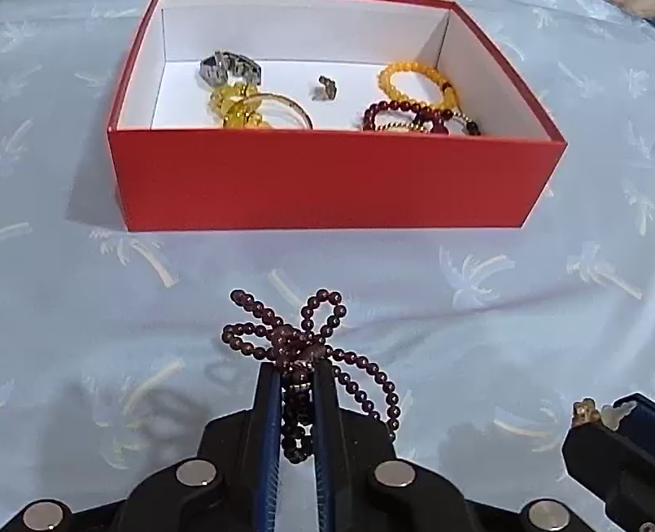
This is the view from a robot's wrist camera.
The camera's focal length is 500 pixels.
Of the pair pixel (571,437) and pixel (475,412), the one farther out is pixel (475,412).
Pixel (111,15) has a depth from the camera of 37.4 centimeters.
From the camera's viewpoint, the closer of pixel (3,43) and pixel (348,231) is pixel (348,231).
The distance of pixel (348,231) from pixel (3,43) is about 35.4 centimeters.
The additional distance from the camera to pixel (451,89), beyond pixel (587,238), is 7.3 centimeters.
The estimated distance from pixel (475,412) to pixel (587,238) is 15.4 centimeters.
